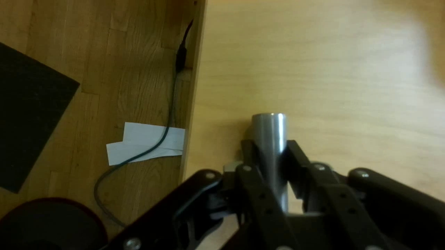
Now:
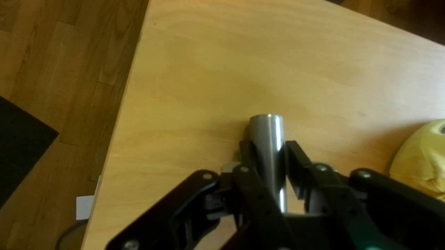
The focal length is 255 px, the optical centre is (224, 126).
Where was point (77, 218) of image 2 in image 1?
[110, 164]
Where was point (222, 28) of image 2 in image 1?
out of view
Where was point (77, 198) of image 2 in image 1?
[107, 145]
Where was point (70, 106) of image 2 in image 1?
[86, 55]
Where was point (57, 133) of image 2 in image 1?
[78, 84]
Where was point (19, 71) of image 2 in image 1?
[30, 23]
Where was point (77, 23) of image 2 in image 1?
out of view
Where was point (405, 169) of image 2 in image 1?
out of view
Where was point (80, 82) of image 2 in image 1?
[92, 30]
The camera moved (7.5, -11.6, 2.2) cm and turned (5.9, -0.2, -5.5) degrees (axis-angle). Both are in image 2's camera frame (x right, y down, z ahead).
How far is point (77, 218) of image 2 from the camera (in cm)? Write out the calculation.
Same point in image 1: (110, 164)
Lens distortion: small
Corrected for the turn = (110, 164) rotated by (-5.9, 0.2, 5.5) degrees = (105, 180)
Shift in y = 180 - 218 = -38 px
Pixels from centre = 180 - 126 = 54 px
Depth = (focal length * move down - pixels from centre * move ahead) / shift = (255 * (-11.6) - 54 * 2.2) / (-38) = (-2958 - 118.8) / (-38) = -3076.8 / (-38) = 81.0 cm
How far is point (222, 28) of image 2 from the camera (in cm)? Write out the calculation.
Same point in image 1: out of view, so can't triangulate
Estimated depth: about 18.0 cm
